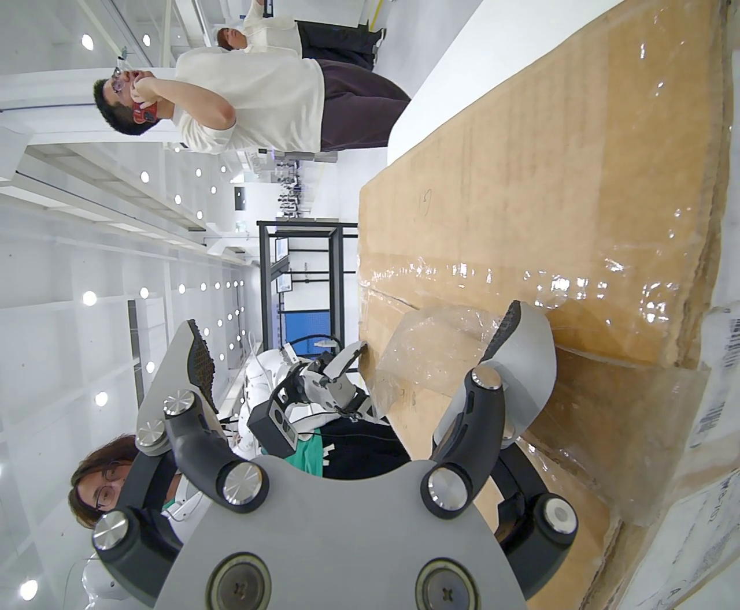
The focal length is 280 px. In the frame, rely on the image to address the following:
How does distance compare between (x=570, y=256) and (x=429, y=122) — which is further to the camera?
(x=429, y=122)

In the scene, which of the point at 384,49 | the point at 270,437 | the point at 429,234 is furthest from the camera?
the point at 384,49

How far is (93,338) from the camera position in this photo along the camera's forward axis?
361.7 centimetres

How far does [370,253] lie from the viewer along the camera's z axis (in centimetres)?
30.3

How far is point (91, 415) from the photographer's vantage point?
344.0 centimetres

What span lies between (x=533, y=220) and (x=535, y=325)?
46 mm

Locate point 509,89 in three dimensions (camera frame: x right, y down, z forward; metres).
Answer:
(0.063, -0.086, 0.108)

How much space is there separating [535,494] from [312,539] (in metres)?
0.060

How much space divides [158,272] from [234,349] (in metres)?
2.213

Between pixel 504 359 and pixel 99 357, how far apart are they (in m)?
5.137

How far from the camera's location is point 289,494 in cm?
5.6

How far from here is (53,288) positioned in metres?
3.187

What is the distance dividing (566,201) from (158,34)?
6.050m

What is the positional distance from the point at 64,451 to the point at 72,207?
9.766ft

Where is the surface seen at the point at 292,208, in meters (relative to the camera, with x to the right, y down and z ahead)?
(-1.359, -1.796, 5.691)

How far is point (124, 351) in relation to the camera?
158.85 inches

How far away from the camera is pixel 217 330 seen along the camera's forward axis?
601.9 centimetres

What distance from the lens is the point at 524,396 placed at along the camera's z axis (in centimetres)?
7.8

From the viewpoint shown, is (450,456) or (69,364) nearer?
(450,456)

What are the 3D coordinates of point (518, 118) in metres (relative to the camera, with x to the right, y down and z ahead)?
(0.065, -0.072, 0.106)

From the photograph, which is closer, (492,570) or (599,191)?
(492,570)

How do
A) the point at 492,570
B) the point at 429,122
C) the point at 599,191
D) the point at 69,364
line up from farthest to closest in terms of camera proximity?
the point at 69,364
the point at 429,122
the point at 599,191
the point at 492,570

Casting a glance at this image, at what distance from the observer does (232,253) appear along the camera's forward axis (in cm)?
617.8
